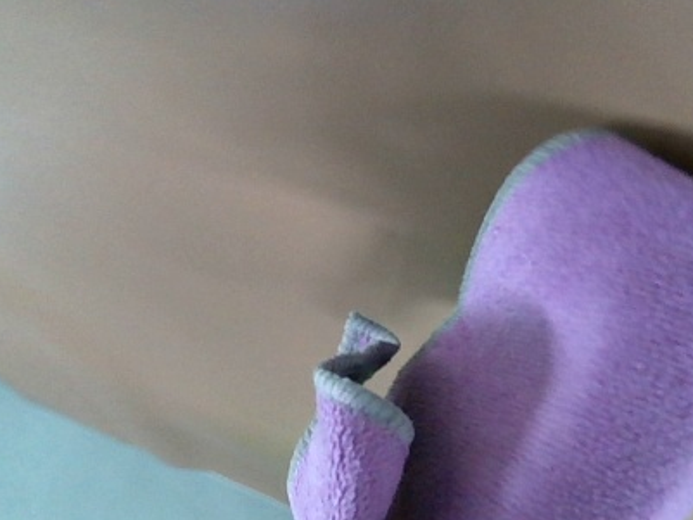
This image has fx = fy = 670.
From the camera, how far is the surface at 356,99?
A) 889 mm B) 434 mm C) 212 mm
-> C
Which is the more faraway one, the surface at 346,171 or the surface at 192,275?
A) the surface at 346,171 B) the surface at 192,275
-> B
I'd like the distance from the camera to the surface at 52,120.
A) 662 mm B) 309 mm
-> B
The surface at 483,170 vs the surface at 640,240, which is nearer the lens?
A) the surface at 640,240 B) the surface at 483,170
-> A
